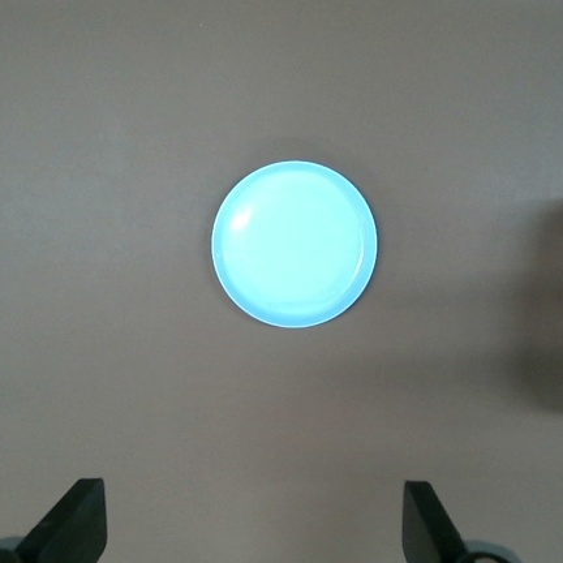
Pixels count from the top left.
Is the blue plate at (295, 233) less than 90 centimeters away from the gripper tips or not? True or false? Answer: true
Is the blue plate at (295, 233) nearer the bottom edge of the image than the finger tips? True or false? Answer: false
